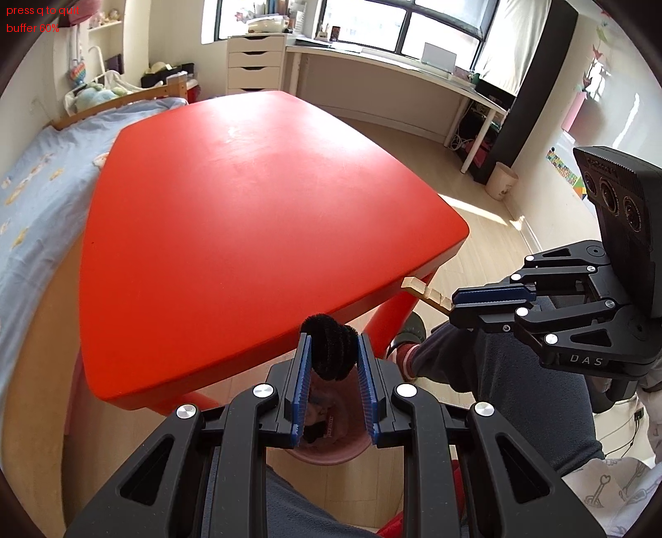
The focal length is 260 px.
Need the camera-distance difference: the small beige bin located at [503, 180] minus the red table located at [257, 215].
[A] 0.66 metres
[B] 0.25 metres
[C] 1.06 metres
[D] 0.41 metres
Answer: C
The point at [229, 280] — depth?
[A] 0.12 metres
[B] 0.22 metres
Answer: B
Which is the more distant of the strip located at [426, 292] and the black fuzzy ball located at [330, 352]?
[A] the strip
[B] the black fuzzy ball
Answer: A
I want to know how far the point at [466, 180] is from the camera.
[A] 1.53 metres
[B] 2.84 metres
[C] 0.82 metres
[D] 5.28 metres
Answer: A
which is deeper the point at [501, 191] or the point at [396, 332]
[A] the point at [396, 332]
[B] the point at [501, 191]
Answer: B
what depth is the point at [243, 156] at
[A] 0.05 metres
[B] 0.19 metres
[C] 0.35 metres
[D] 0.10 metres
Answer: C
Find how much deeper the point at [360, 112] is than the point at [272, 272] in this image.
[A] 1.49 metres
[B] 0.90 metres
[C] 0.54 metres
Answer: A
